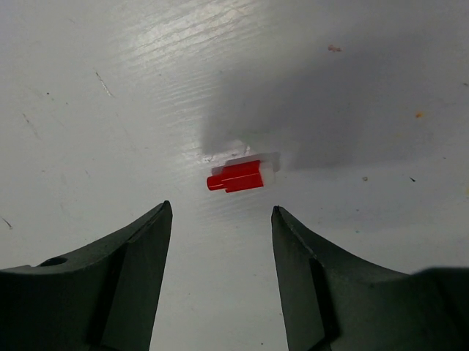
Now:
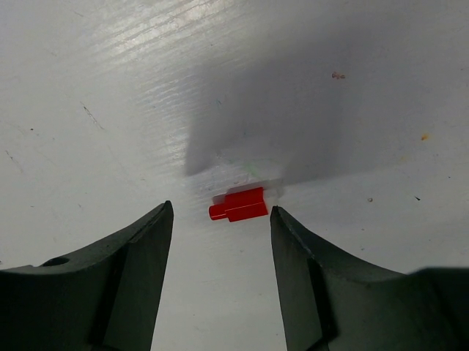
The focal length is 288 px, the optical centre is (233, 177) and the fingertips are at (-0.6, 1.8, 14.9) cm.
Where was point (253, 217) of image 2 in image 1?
[250, 188]
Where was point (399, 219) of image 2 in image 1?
[393, 200]
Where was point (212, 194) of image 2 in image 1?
[211, 165]
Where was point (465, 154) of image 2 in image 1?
[460, 134]
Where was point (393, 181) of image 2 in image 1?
[388, 160]
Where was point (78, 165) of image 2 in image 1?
[88, 131]
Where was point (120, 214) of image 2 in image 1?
[123, 182]
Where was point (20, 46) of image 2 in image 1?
[44, 12]
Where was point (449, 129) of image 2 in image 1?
[444, 107]
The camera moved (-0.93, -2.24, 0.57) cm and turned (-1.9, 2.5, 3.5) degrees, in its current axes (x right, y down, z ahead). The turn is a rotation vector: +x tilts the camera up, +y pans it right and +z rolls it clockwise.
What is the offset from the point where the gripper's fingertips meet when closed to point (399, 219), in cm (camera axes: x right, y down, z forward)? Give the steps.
Same point in image 1: (393, 200)
Lens distortion: small
Without the rotation = (393, 200) rotated by (1.9, -2.5, -3.5) degrees = (377, 181)
Shift in y = 181 - 219 = -38 px
Pixels from centre = 181 - 177 = 4 px
Depth = (focal length × move down - pixels from centre × move ahead) / shift = (288 × (-2.24) - 4 × 0.57) / (-38) = (-645.12 - 2.28) / (-38) = -647.4 / (-38) = 17.0 cm
Right of the camera = (x - centre x) × depth / focal length = (399 - 233) × 17.0 / 288 = 9.8 cm
Down from the camera = (y - centre y) × depth / focal length = (219 - 177) × 17.0 / 288 = 2.5 cm
Offset = (right, down, depth) - fingertips = (9.8, 2.5, 17.0) - (-0.6, 1.8, 14.9) = (10.4, 0.7, 2.1) cm
Between the fingers? no
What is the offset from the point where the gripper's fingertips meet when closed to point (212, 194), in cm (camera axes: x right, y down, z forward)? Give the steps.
Same point in image 1: (211, 165)
Lens distortion: small
Without the rotation = (211, 165) rotated by (1.9, -2.5, -3.5) degrees = (197, 157)
Shift in y = 157 - 194 = -37 px
Pixels from centre = 157 - 177 = -20 px
Depth = (focal length × move down - pixels from centre × move ahead) / shift = (288 × (-2.24) - (-20) × 0.57) / (-37) = (-645.12 - (-11.4)) / (-37) = -633.72 / (-37) = 17.1 cm
Right of the camera = (x - centre x) × depth / focal length = (212 - 233) × 17.1 / 288 = -1.2 cm
Down from the camera = (y - centre y) × depth / focal length = (194 - 177) × 17.1 / 288 = 1.0 cm
Offset = (right, down, depth) - fingertips = (-1.2, 1.0, 17.1) - (-0.6, 1.8, 14.9) = (-0.6, -0.8, 2.2) cm
Between the fingers? no
